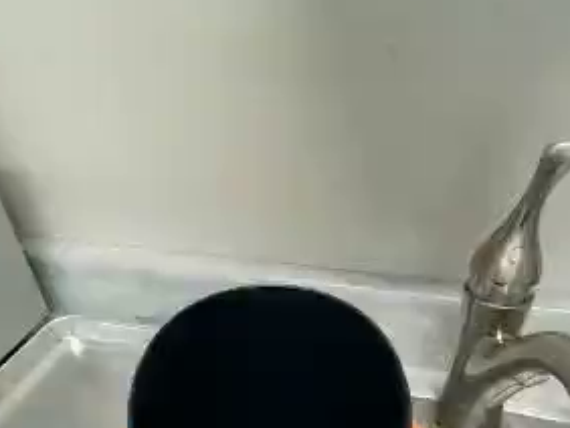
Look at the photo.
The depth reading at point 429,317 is 0.468 m.
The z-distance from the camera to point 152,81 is 0.474 m.
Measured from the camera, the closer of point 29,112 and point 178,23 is point 178,23.
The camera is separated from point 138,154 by 0.511 m.
